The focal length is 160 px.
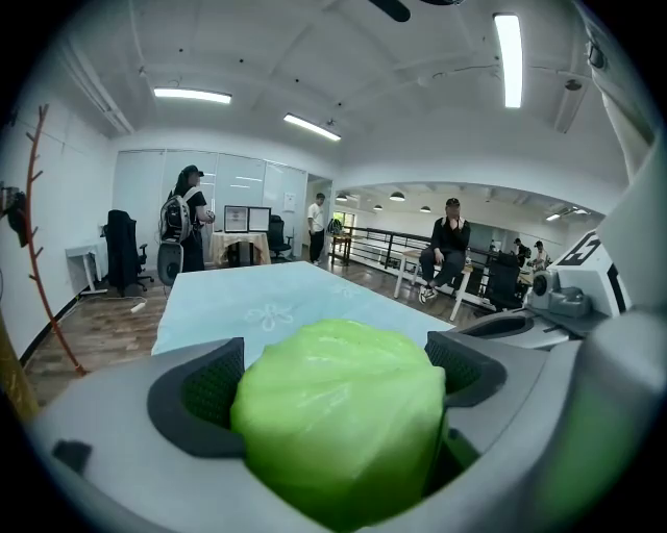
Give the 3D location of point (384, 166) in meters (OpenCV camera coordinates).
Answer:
(1.143, -2.332, 3.249)

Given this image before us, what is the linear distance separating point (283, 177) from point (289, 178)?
0.144 m

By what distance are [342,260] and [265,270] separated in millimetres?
3614

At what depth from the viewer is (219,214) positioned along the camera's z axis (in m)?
2.646

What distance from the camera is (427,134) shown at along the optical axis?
7.719ft

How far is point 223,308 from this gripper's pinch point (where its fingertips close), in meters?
0.498

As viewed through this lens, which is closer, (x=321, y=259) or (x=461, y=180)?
(x=461, y=180)

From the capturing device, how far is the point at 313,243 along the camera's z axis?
3.477 meters

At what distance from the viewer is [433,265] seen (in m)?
1.811

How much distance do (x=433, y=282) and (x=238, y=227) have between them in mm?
3099

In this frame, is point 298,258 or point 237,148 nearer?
point 237,148

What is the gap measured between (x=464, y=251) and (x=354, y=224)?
4.024 meters

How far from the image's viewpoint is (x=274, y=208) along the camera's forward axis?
3431 mm

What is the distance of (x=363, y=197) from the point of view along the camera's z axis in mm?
4912

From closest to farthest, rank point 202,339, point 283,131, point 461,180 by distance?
point 202,339, point 461,180, point 283,131

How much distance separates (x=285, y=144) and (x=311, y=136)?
31.76 inches

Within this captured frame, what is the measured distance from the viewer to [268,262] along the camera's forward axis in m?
2.800

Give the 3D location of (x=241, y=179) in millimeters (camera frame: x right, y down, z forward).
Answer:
(-1954, -1784, 2751)

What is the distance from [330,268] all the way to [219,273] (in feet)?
9.905

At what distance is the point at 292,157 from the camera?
3336 mm

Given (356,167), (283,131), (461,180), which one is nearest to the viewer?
(461,180)

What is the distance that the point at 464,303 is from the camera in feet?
7.382

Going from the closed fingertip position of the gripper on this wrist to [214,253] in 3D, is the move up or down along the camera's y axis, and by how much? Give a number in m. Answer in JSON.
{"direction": "up", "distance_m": 0.238}

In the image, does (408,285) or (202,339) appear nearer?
(202,339)

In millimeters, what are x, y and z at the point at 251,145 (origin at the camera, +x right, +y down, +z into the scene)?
(-1780, -2562, 2636)

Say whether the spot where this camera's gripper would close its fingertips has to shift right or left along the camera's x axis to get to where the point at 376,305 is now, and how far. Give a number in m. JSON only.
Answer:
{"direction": "right", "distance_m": 0.155}

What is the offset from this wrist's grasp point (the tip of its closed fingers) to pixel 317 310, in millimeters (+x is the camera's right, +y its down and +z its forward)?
(-69, 102, 408)
